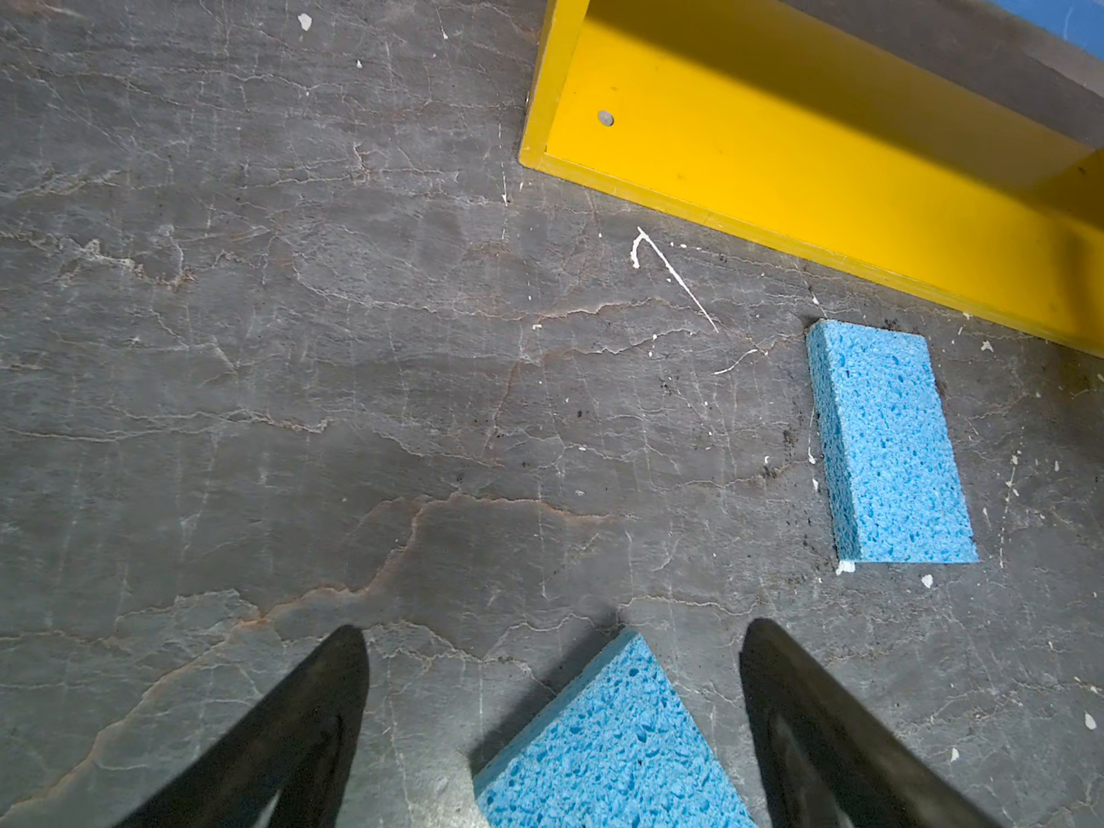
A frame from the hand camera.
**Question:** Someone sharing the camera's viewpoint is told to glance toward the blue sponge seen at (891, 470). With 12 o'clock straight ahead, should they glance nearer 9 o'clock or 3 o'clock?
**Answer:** 3 o'clock.

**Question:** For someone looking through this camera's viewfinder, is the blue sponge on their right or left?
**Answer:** Right.

